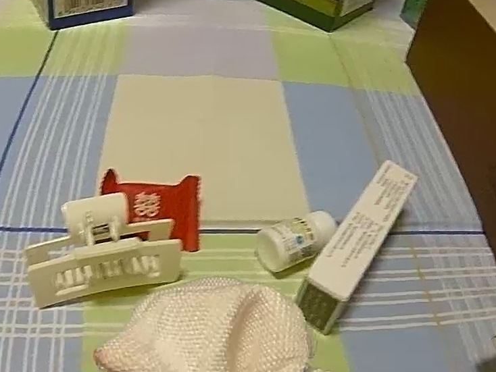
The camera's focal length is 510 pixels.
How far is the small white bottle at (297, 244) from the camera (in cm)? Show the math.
Physical size ~ 2.7 cm
Edges: (289, 220), (304, 261)
Size in the image = sqrt((304 - 289)**2 + (261 - 220)**2) = 44 px
Distance = focal length * physical size / size in the image = 510 * 2.7 / 44 = 31.3 cm
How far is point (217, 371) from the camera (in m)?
0.134
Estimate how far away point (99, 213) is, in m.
0.267
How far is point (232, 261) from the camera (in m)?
0.314
